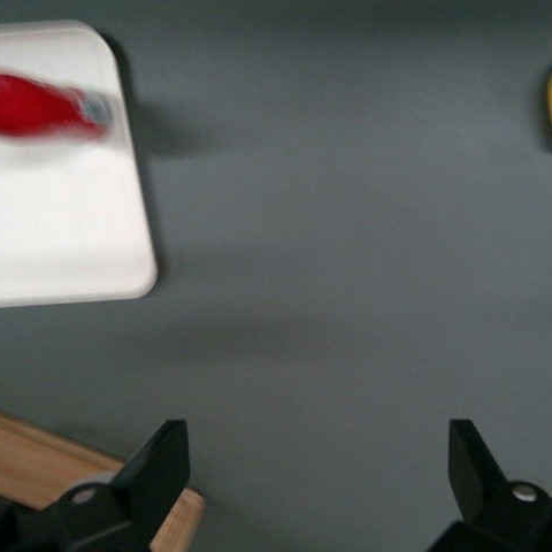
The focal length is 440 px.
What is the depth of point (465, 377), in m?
0.519
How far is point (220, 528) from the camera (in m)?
0.577
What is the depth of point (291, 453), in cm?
54.6
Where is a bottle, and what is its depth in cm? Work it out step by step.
Pixel: (12, 106)
Edge pixels: (38, 137), (40, 81)
Apparent size = √((40 − 38)² + (137 − 81)²) = 56 px
True size ≈ 4.0 cm
Distance from the camera = focal length × true size ÷ apparent size = 440 × 4.0 ÷ 56 = 31.4 cm
